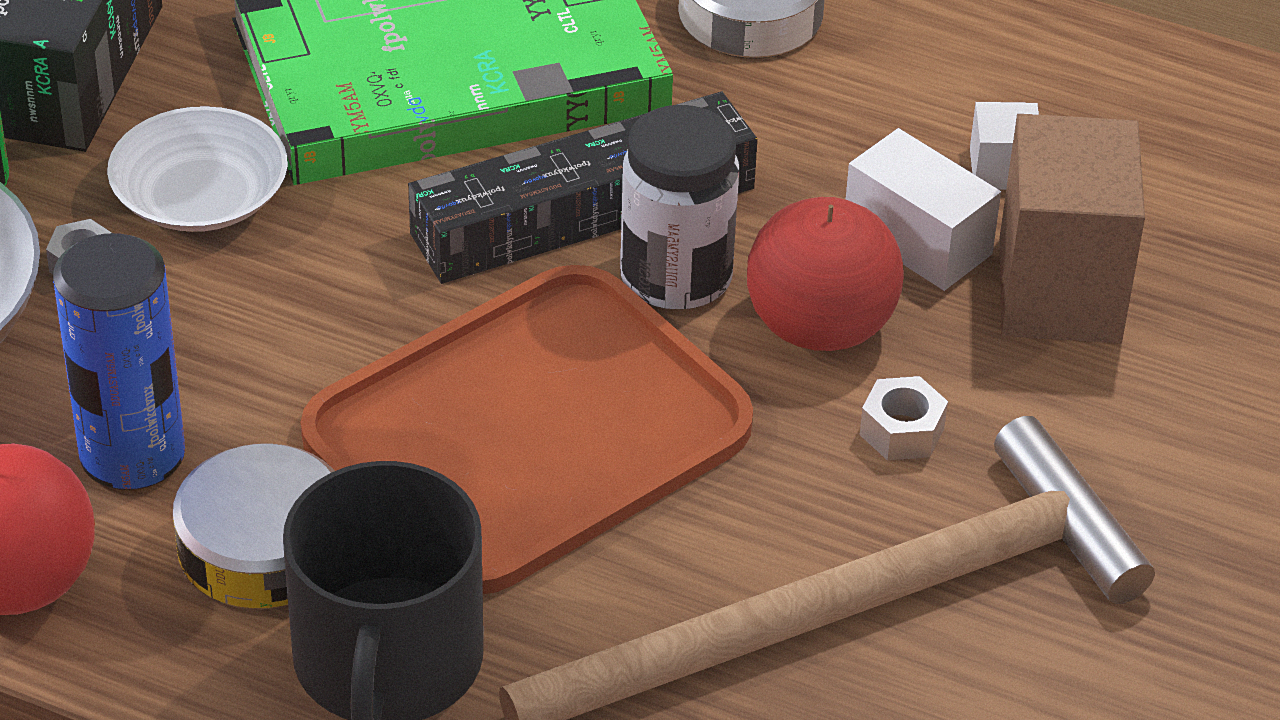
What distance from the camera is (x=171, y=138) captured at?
178.2cm

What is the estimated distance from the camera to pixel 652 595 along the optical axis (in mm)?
1572

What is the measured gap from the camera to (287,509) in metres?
1.559

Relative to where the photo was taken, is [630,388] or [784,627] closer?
[784,627]

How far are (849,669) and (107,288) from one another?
0.398 meters

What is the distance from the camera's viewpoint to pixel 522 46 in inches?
71.72

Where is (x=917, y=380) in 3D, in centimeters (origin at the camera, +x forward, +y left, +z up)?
(165.2, -14.3, -1.1)

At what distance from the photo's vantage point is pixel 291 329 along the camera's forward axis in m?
1.696

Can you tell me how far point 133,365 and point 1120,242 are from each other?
50.6cm

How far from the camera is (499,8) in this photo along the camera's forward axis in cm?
184.5

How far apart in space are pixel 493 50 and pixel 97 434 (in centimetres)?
36.7

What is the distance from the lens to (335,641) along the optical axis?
1.475 meters

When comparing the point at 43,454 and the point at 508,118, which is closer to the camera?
the point at 43,454

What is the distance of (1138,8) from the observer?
3.080 m

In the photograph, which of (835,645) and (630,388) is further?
(630,388)

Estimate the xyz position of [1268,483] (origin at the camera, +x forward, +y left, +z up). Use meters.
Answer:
(1.635, -0.320, -0.063)

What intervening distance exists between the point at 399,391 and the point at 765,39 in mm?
337
